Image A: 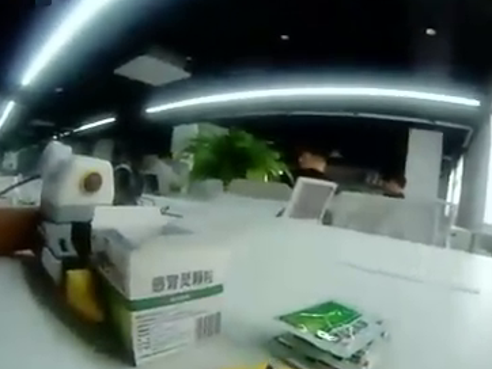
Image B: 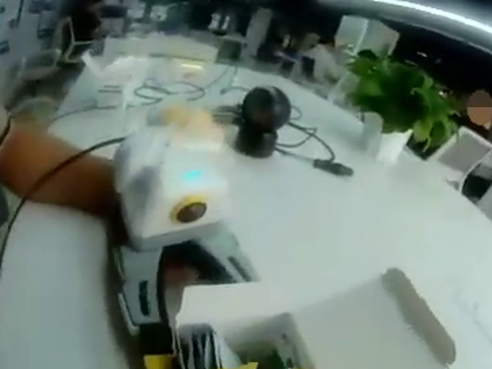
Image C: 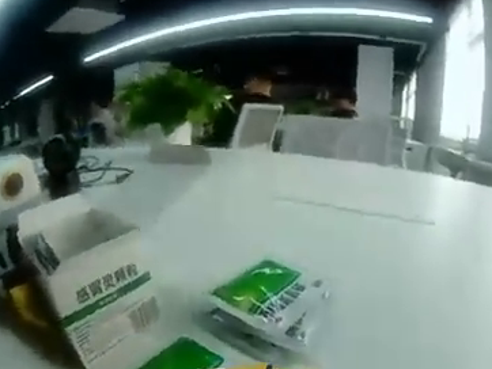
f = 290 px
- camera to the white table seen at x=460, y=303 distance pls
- 196 mm
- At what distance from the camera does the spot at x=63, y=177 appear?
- 531 mm
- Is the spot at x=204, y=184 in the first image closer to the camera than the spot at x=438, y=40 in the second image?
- yes
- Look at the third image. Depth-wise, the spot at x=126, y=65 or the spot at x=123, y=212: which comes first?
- the spot at x=123, y=212
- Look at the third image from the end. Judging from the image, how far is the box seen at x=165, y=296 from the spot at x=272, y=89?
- 4249 mm
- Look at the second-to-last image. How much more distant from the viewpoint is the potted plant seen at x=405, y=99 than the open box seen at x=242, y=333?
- 479 mm
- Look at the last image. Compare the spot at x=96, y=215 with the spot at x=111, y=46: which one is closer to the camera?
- the spot at x=96, y=215
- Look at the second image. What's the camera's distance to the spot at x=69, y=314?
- 200 mm
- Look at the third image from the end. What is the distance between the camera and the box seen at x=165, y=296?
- 156 mm
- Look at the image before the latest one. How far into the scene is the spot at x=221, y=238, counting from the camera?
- 241 mm
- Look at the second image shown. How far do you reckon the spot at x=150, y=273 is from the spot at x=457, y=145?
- 1773 mm
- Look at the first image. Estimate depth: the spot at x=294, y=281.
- 358 mm
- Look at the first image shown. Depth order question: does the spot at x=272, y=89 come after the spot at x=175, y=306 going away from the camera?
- yes
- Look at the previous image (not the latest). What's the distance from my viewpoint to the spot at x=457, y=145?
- 1356 mm
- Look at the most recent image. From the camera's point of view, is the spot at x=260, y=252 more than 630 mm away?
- no
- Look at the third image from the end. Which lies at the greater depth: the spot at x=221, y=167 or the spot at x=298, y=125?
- the spot at x=298, y=125
